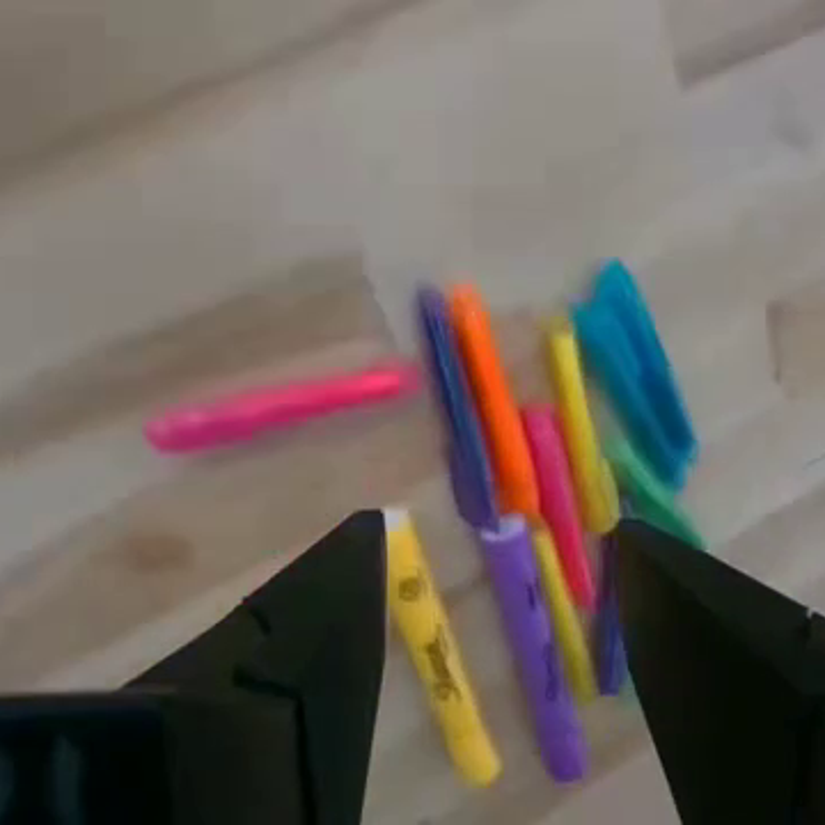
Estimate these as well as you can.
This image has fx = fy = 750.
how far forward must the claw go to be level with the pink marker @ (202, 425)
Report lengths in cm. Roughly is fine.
Roughly 11 centimetres

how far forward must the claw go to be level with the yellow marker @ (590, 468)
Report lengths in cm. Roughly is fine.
Roughly 15 centimetres

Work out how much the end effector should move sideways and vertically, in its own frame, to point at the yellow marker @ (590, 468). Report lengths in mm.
Right: 43 millimetres / down: 55 millimetres

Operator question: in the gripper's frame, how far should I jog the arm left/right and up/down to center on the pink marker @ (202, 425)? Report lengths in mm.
Left: 83 millimetres / down: 23 millimetres

